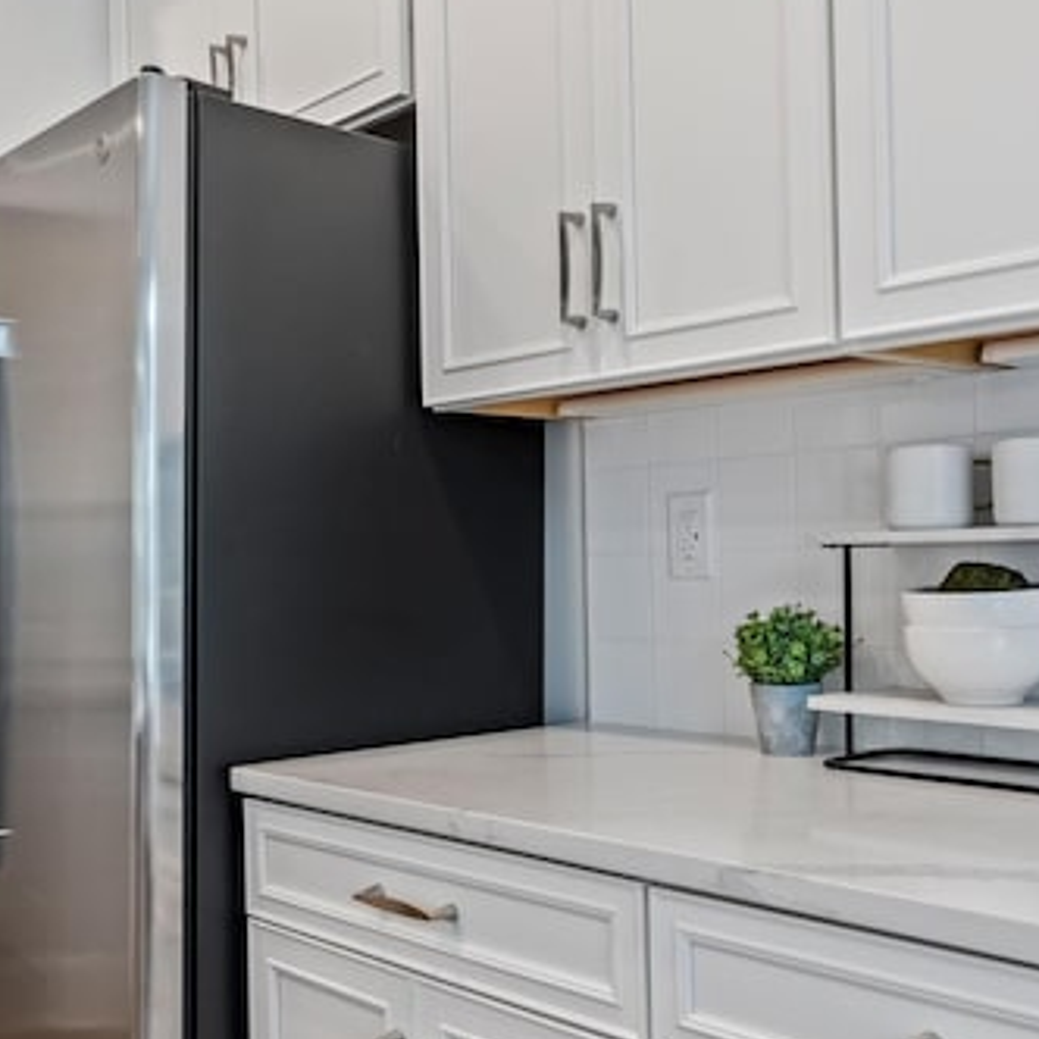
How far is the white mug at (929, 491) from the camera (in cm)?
165.5
